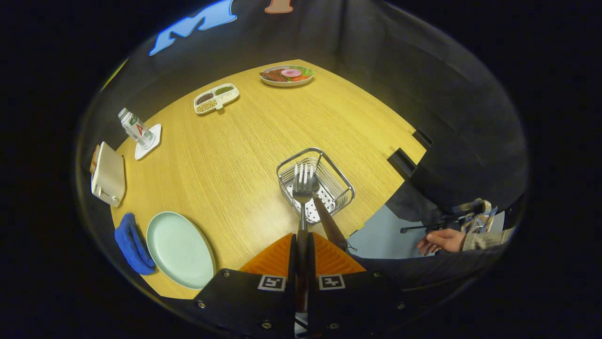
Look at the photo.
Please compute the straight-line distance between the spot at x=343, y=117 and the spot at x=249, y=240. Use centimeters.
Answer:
41.4 centimeters.
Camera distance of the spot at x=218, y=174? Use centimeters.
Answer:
29.1 centimeters.
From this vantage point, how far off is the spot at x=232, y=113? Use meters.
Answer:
0.383 meters.
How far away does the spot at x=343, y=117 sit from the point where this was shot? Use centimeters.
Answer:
39.6 centimeters.
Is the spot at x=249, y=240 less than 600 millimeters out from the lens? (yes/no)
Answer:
Yes.
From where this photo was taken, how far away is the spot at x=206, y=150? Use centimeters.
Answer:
31.6 centimeters.
